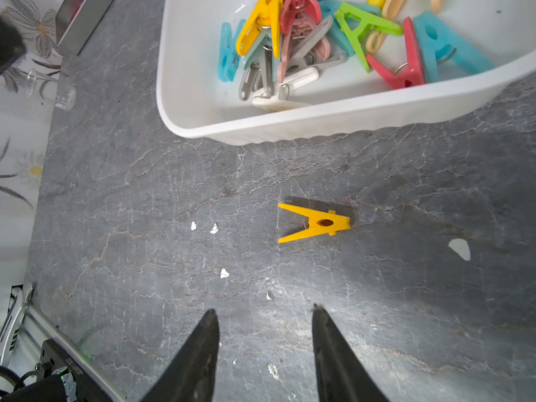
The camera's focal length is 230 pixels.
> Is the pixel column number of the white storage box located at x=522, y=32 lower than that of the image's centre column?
No.
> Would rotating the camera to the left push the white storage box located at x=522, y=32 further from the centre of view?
Yes.
